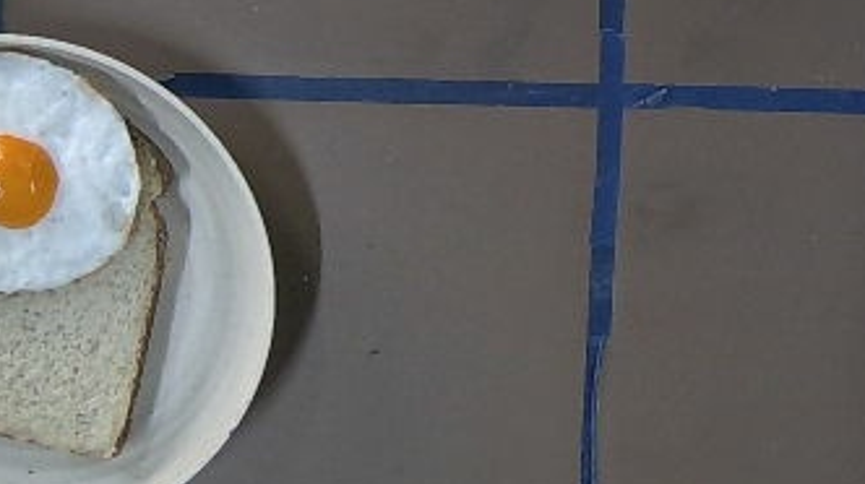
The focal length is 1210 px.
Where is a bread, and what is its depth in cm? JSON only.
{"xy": [40, 365], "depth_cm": 47.4}
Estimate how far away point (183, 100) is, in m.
0.484
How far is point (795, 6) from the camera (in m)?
0.494
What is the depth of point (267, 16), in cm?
48.1
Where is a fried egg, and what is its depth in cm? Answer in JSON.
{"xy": [16, 183], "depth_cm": 45.0}
